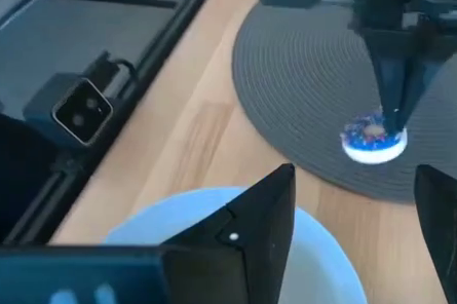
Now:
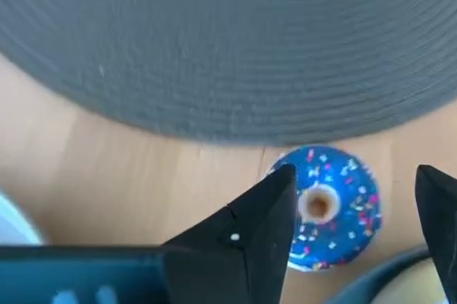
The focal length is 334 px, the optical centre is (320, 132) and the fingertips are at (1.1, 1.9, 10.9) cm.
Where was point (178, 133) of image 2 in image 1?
[378, 196]
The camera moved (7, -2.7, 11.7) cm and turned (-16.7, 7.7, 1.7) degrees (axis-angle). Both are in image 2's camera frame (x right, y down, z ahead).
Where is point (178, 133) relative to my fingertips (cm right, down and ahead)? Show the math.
Same point in image 1: (378, 196)
Lens distortion: small
Corrected for the turn = (378, 196) rotated by (16.7, -7.7, -1.7) degrees = (332, 96)
Parallax in x = 332 - 178 = 154 px
Pixels from centre = 332 - 320 = 12 px
Depth = (focal length * move right - pixels from centre * move ahead) / parallax = (334 * 7 - 12 * 11.7) / 154 = (2338 - 140.4) / 154 = 2197.6 / 154 = 14.3 cm
Right of the camera = (x - centre x) * depth / focal length = (178 - 320) * 14.3 / 334 = -6.1 cm
Down from the camera = (y - centre y) * depth / focal length = (133 - 132) * 14.3 / 334 = 0.0 cm
From the fingertips = (right, down, depth) - fingertips = (-6.1, 0.0, 14.3) - (1.1, 1.9, 10.9) = (-7.2, -1.9, 3.4) cm
If I closed now, would that point be between the fingertips? no
